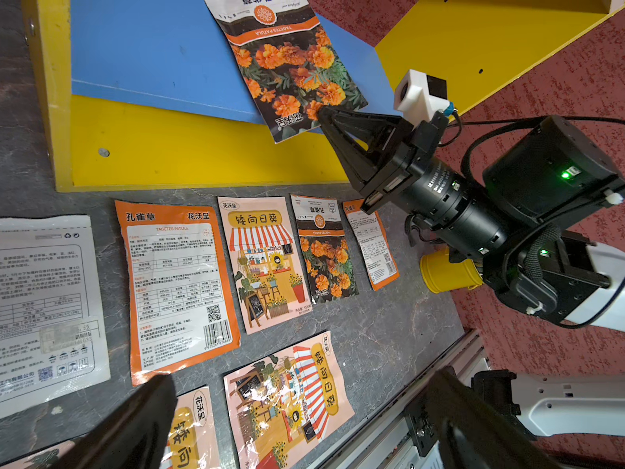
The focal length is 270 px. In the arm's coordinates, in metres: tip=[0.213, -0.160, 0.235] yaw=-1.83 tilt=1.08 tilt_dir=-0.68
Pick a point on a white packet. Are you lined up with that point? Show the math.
White packet: at (12, 310)
Where the gripper would land if lowered straight down: (156, 381)
Gap right in the image: about -0.117 m
Gap up in the image: about 0.047 m
Image right, in the arm's axes = (cos(yaw), sin(yaw)) = (cos(-1.83), sin(-1.83)) = (-0.256, -0.967)
Image up, in the arm's axes = (-sin(yaw), cos(yaw)) = (0.967, -0.256)
Move = gap right * image right + gap up * image up = -0.117 * (-0.256, -0.967) + 0.047 * (0.967, -0.256) = (0.075, 0.101) m
Goal = tip + move = (0.213, -0.160) + (0.075, 0.101) = (0.288, -0.059) m
Length of the move = sqrt(0.075^2 + 0.101^2) = 0.126 m
Lined up (within 0.02 m)? 0.126 >= 0.02, so no
